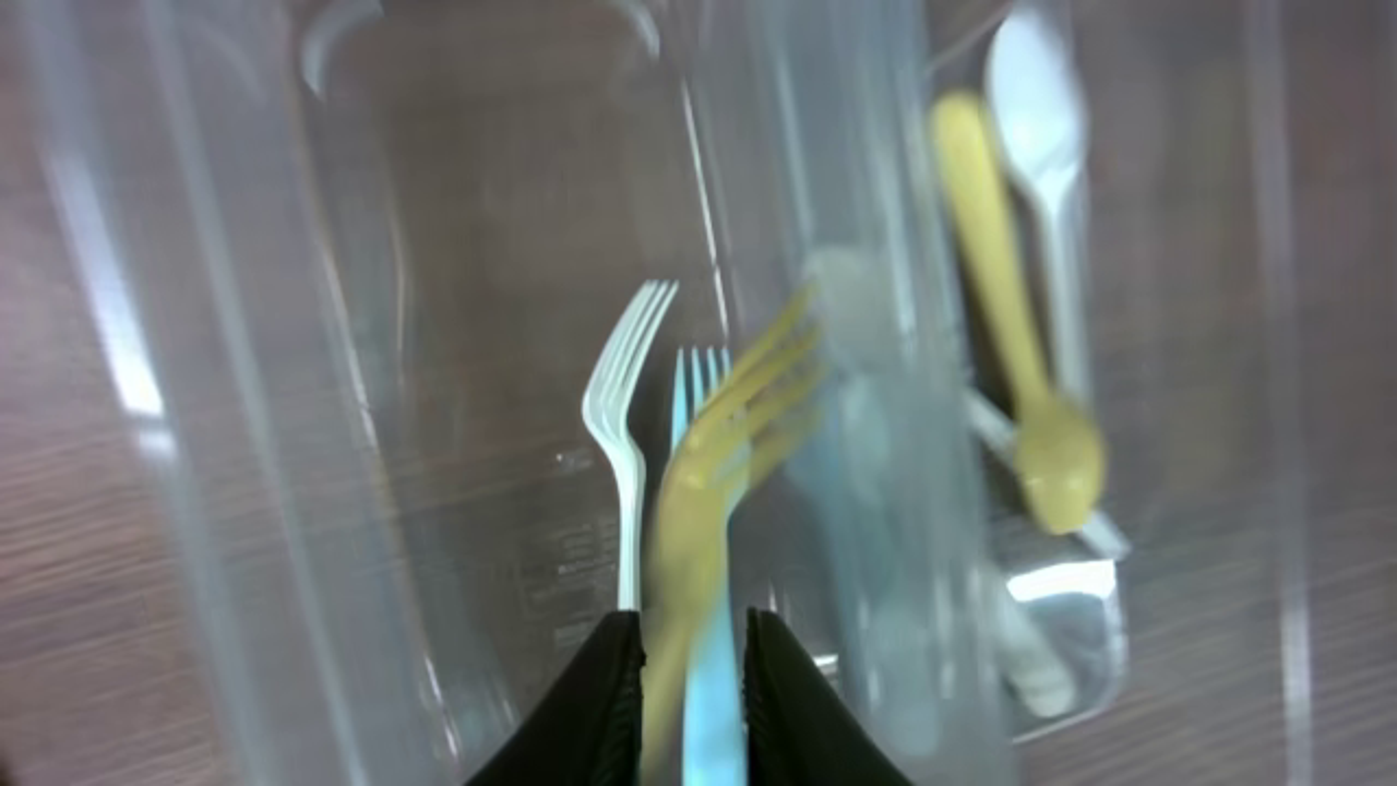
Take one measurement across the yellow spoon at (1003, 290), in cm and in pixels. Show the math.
Physical size ≈ 15.8 cm
Opposite edges: (940, 100), (1082, 525)
Size in pixels = sqrt((1082 - 940)^2 + (525 - 100)^2) = 448 px
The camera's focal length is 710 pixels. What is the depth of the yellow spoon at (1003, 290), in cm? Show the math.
Depth = focal length * physical size / size in pixels = 710 * 15.8 / 448 = 25.0 cm
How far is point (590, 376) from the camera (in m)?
0.222
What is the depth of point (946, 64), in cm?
24.0
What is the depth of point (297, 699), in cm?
21.1
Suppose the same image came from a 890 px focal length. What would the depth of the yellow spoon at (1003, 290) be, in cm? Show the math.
Depth = focal length * physical size / size in pixels = 890 * 15.8 / 448 = 31.4 cm
